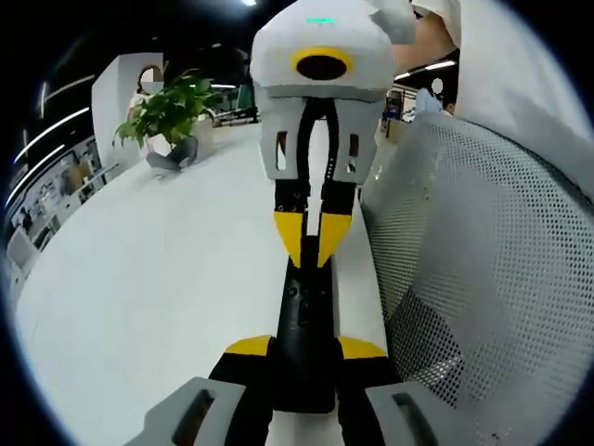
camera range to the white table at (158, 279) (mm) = 161
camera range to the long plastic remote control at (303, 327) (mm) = 108
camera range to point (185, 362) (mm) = 102
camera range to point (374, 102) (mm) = 97
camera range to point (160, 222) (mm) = 244
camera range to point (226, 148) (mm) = 590
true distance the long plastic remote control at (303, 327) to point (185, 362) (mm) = 96
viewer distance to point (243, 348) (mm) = 86
